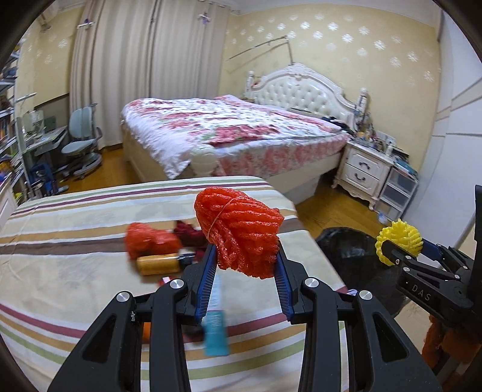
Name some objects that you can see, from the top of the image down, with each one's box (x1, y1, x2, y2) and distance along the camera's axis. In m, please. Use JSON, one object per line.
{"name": "bed", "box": [121, 63, 355, 204], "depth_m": 0.908}
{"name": "white nightstand", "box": [332, 141, 394, 210], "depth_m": 1.534}
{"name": "red plastic bag", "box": [194, 187, 284, 279], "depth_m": 0.111}
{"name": "dark red cloth", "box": [173, 220, 208, 262], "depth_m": 0.240}
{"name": "red plastic bag", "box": [125, 223, 182, 260], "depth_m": 0.195}
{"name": "black trash bin", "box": [315, 227, 406, 317], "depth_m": 0.413}
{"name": "orange cylindrical bottle", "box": [136, 253, 194, 275], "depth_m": 0.194}

